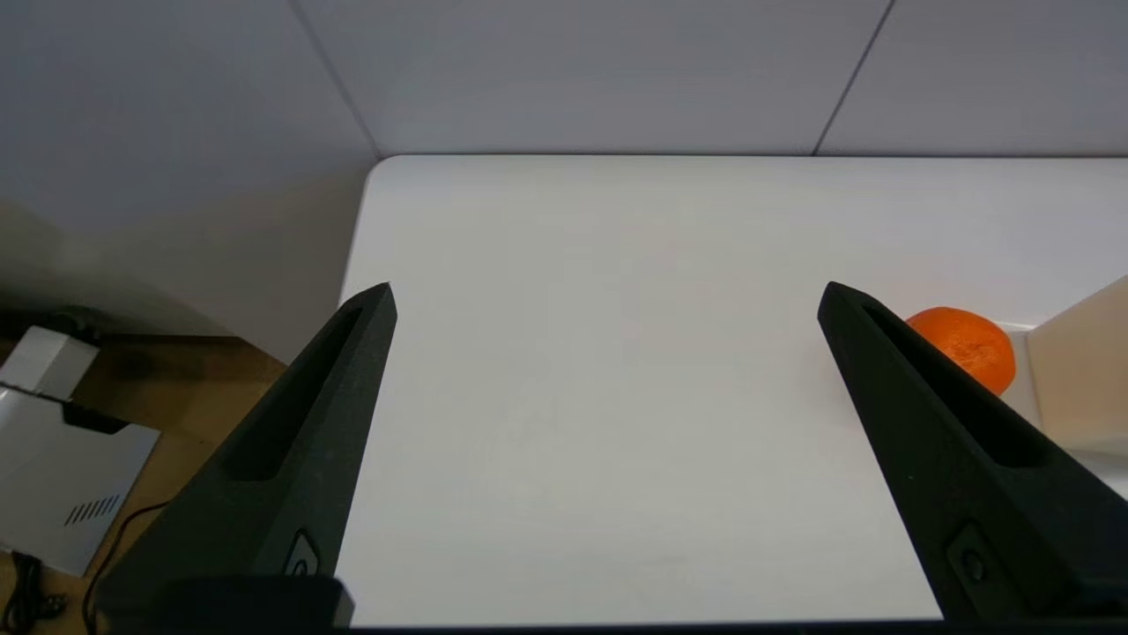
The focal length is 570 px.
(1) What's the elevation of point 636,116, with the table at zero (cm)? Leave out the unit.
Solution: 5.3
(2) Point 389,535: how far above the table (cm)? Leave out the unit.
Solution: 0.0
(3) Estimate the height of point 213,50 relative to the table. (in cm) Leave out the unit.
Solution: 13.8
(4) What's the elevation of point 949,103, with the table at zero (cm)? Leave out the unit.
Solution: 6.6
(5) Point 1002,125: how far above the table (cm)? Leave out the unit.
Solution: 4.0
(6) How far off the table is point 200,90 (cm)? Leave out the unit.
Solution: 10.1
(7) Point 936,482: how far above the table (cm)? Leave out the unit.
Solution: 33.6
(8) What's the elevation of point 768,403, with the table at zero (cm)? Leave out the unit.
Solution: 0.0
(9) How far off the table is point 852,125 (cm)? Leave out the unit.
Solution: 4.2
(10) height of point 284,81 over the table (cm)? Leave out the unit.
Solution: 10.7
